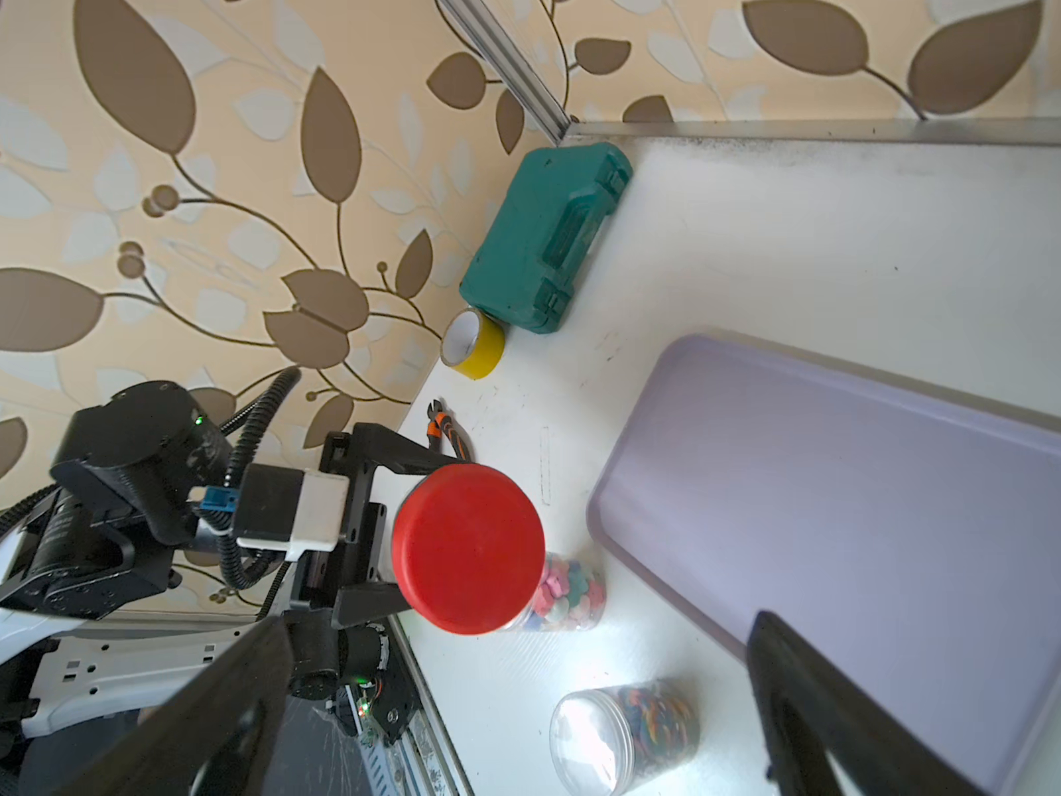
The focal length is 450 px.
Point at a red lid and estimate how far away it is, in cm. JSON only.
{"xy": [467, 523], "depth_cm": 19.9}
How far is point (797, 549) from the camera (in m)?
0.336
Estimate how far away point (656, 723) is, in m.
0.307
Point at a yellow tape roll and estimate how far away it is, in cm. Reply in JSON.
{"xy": [476, 335], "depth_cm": 66.3}
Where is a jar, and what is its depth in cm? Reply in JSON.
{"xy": [626, 731], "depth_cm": 28.1}
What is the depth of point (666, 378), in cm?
45.5
